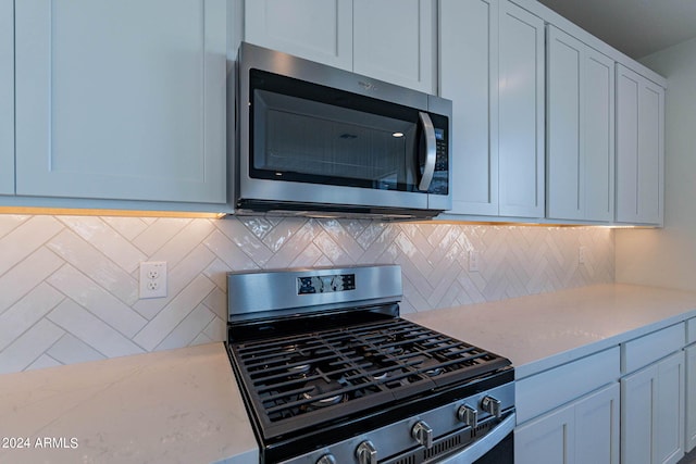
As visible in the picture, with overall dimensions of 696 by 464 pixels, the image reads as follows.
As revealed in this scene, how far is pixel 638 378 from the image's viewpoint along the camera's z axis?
1.43 m

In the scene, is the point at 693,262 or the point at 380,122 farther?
the point at 693,262

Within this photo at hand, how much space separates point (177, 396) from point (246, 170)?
1.91 feet

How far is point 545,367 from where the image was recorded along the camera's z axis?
1.07 metres

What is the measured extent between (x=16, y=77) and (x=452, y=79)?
131cm

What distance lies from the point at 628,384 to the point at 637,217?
1305mm

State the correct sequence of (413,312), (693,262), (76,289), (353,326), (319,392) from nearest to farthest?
(319,392)
(76,289)
(353,326)
(413,312)
(693,262)

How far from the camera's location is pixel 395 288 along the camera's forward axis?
143cm

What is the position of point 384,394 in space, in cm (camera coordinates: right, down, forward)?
(9, 38, 78)

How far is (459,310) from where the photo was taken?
1654 mm

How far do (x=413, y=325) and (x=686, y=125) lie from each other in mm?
2457

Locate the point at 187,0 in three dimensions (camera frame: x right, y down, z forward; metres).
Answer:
(-0.43, -0.62, 0.88)

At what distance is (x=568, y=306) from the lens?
177 cm

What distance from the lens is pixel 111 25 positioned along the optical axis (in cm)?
80

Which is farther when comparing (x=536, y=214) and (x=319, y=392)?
(x=536, y=214)

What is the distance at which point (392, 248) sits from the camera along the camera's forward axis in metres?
1.52

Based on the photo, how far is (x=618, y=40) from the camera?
7.59 ft

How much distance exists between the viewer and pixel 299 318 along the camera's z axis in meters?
1.22

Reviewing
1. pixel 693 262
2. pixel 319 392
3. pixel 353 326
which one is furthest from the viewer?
pixel 693 262

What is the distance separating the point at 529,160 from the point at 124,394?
1.79m

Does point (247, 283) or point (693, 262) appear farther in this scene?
point (693, 262)

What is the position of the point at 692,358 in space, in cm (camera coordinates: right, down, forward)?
(186, 68, 178)

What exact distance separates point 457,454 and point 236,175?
3.04 ft
